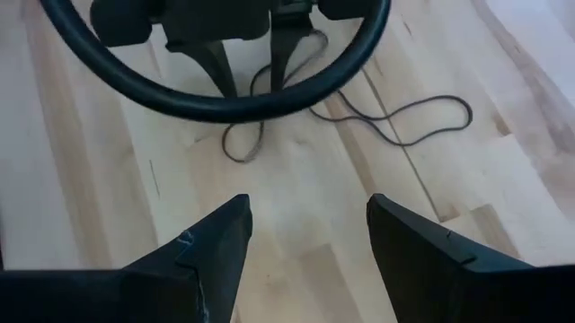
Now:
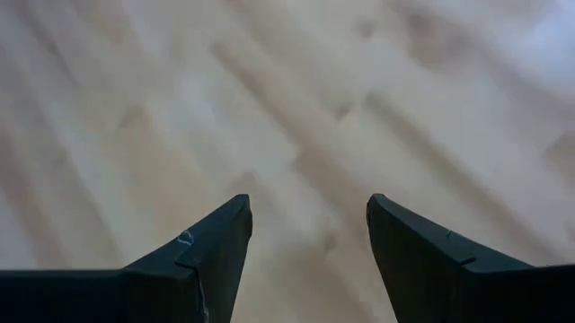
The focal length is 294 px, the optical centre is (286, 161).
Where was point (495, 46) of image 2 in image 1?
out of view
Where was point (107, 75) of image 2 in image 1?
[191, 73]
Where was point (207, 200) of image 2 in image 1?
[270, 262]
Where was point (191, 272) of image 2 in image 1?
on the gripper
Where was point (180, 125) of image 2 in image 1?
[260, 164]
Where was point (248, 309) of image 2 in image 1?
out of view
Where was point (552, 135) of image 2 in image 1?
out of view
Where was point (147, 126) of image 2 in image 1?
[223, 152]
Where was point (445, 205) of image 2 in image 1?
out of view
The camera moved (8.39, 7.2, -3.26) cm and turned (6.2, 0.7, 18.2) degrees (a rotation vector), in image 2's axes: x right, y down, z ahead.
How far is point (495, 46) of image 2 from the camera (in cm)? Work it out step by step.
In image 1: out of view, so can't triangulate
Depth by eye ≈ 25.7 cm
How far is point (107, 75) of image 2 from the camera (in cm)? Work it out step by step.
In image 1: (191, 73)
Lens distortion: small
With the camera's turn undone = (191, 73) rotated by (-6.2, -0.7, -18.2) degrees = (172, 140)
Shift in x = 172 - 107 = 65 px
Pixels from centre = 172 - 286 = -114 px
Depth = (focal length * move right - pixels from centre * move ahead) / shift = (294 * 8.39 - (-114) * (-3.26)) / 65 = (2466.66 - 371.64) / 65 = 2095.02 / 65 = 32.2 cm
